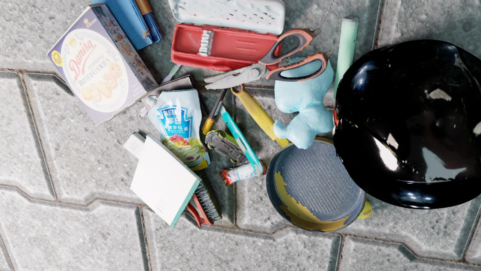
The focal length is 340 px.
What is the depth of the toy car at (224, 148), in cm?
72.1
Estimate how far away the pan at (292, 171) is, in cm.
67.7
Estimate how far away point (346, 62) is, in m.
0.61
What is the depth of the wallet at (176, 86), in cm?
71.1
